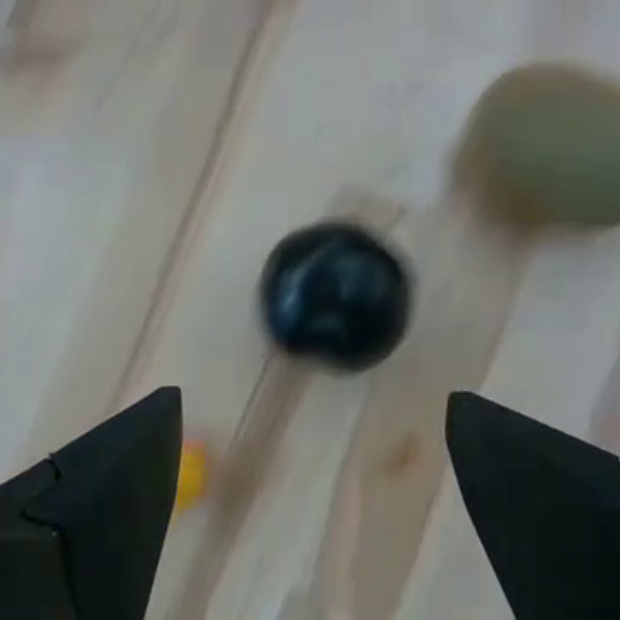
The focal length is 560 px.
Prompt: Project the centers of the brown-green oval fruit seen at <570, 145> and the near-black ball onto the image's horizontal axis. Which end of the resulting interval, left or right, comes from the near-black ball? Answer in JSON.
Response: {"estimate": "left"}

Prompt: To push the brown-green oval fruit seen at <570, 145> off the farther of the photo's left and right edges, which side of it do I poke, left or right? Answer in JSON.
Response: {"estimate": "right"}

